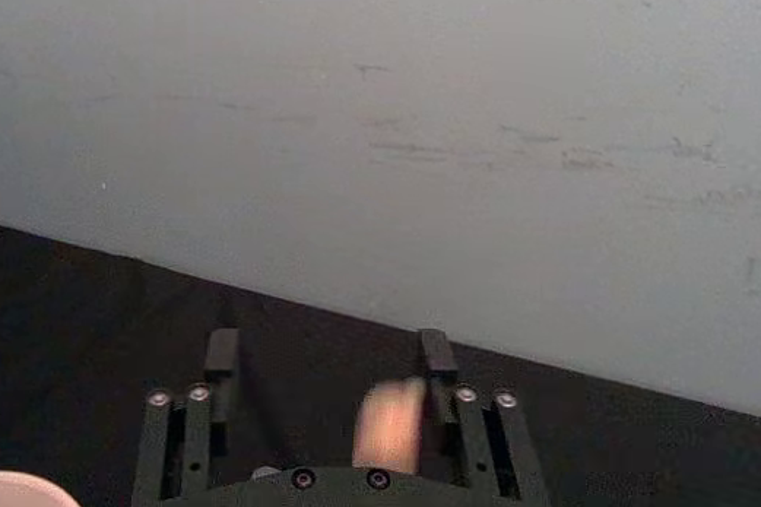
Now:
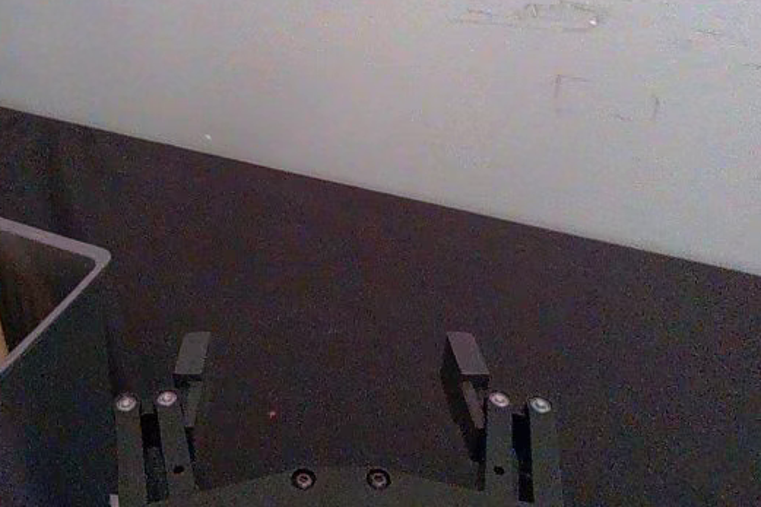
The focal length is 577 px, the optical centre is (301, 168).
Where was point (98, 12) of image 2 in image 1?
[273, 192]
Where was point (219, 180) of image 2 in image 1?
[393, 354]
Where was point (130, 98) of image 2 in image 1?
[298, 268]
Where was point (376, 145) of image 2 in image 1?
[548, 319]
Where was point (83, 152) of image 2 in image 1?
[259, 323]
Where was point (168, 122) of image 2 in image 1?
[334, 290]
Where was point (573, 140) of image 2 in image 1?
out of view
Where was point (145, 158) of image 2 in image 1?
[317, 329]
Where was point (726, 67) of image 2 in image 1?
out of view
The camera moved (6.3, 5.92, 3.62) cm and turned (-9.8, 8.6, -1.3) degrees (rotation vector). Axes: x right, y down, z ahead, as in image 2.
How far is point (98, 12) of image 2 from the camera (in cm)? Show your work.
In image 1: (273, 192)
Lens distortion: small
Corrected for the turn = (273, 192) rotated by (9.8, -8.6, 1.3) degrees = (185, 91)
Disparity in x = 185 - 98 = 87 px
Pixels from centre = 185 - 301 = -116 px
Depth = (focal length × move right - pixels from centre × move ahead) / disparity = (577 × 6.3 - (-116) × 3.62) / 87 = (3635.1 - (-419.92)) / 87 = 4055.02 / 87 = 46.6 cm
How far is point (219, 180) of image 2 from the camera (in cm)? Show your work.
In image 1: (393, 354)
Lens distortion: small
Corrected for the turn = (393, 354) rotated by (9.8, -8.6, 1.3) degrees = (301, 249)
Disparity in x = 301 - 219 = 82 px
Pixels from centre = 301 - 301 = 0 px
Depth = (focal length × move right - pixels from centre × move ahead) / disparity = (577 × 6.3 - 0 × 3.62) / 82 = (3635.1 - 0) / 82 = 3635.1 / 82 = 44.3 cm
